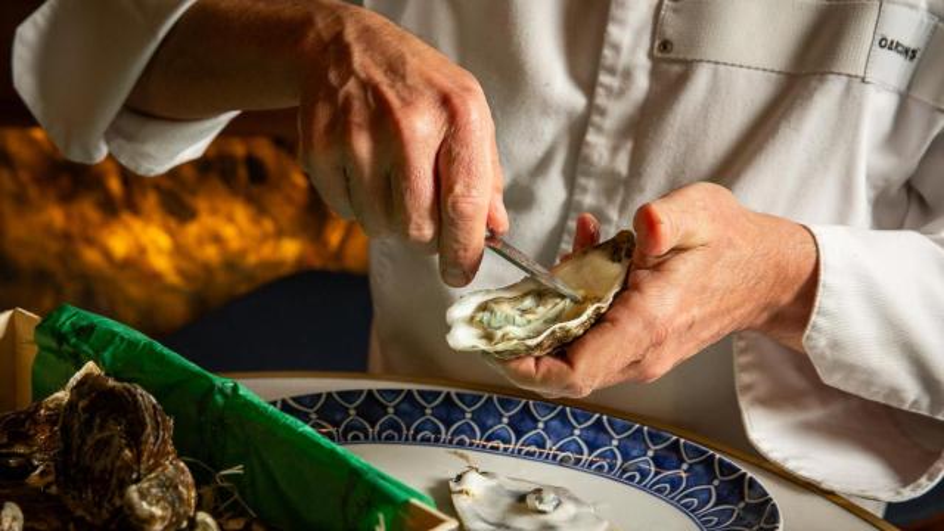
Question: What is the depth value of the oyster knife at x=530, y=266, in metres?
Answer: 0.812 metres

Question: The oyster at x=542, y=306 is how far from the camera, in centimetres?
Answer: 84.1 centimetres

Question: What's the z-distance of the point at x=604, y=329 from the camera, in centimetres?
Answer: 78.5 centimetres

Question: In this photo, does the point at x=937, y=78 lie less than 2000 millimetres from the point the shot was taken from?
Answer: yes

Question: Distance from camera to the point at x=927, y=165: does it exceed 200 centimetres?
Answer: no

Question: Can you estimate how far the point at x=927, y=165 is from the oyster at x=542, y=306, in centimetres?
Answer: 24.9 centimetres

